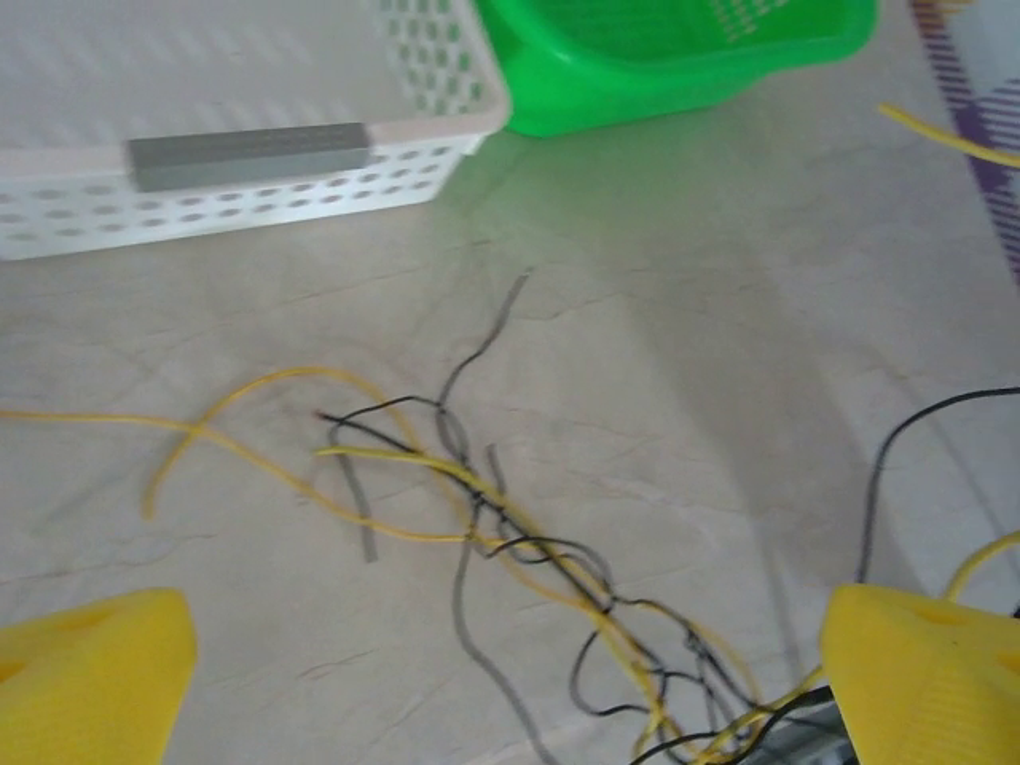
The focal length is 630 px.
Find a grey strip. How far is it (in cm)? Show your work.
Pixel: (176, 163)
Endpoints: (132, 166), (370, 148)
Size in the image = sqrt((370 - 132)^2 + (166 - 148)^2) = 239 px
True size: about 7.7 cm
Depth = focal length * true size / size in the image = 630 * 7.7 / 239 = 20.3 cm
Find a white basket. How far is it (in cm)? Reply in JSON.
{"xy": [98, 72], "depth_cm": 27.6}
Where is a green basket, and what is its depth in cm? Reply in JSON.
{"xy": [585, 62], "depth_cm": 26.1}
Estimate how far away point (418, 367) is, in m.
0.301
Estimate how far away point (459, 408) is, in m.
0.304
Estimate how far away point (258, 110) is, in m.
0.300
